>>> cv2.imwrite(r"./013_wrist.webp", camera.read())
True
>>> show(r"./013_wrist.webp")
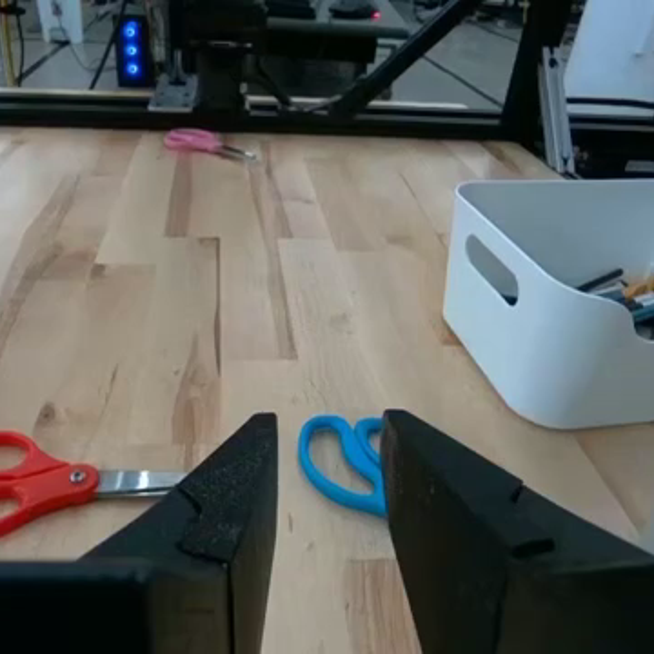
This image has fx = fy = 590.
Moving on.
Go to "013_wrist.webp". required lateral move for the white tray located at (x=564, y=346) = right
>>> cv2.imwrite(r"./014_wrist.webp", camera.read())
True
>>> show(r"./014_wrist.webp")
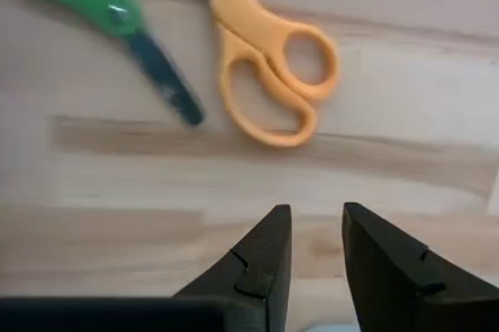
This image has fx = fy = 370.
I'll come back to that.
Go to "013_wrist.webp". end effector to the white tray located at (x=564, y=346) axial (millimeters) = 150
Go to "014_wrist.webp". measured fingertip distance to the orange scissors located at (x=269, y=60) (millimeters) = 82
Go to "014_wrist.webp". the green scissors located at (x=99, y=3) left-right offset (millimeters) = left 82
